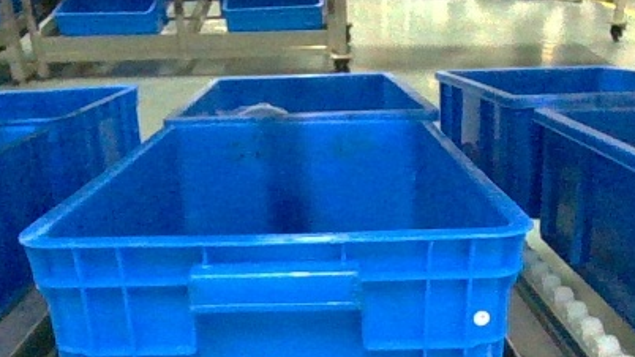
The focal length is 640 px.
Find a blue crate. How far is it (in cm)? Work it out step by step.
Location: (348, 251)
Endpoints: (41, 290), (513, 280)
Size in the image = √((513 − 41)² + (290 − 280)²) = 472 px
Actual size ≈ 29.6 cm
Depth = focal length × actual size ÷ size in the image = 640 × 29.6 ÷ 472 = 40.1 cm
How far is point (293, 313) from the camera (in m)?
0.40
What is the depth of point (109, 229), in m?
0.53
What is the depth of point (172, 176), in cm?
76.1
